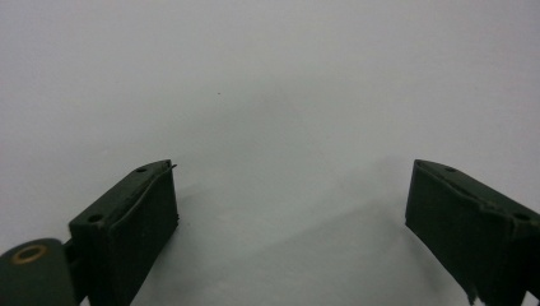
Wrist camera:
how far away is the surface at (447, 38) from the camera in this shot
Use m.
Roughly 0.164 m

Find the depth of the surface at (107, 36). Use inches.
Roughly 5.6 in

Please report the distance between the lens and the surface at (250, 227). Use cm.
Roughly 9.9 cm

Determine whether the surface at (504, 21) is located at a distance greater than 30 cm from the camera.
No

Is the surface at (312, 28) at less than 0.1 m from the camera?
No

